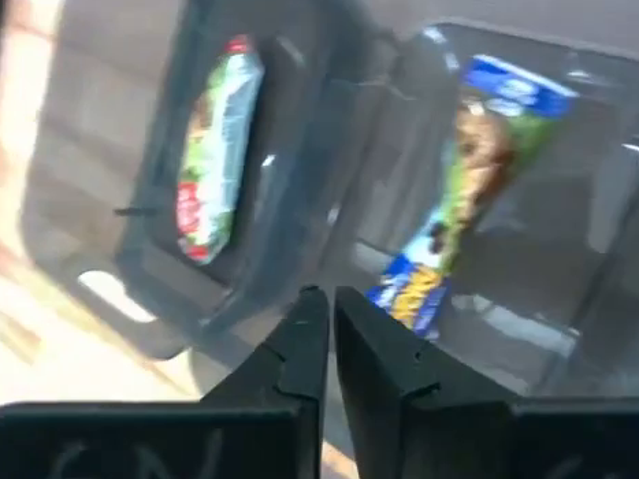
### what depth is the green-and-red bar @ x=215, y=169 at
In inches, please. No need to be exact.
Around 10 inches.

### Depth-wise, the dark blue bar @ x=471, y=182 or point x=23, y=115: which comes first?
The dark blue bar @ x=471, y=182.

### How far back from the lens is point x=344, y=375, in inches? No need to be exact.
Around 4 inches.

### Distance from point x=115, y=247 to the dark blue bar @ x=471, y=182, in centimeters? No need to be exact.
Around 26 centimeters.

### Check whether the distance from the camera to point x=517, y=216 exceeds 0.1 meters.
Yes.

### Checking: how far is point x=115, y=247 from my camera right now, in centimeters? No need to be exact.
Around 32 centimeters.

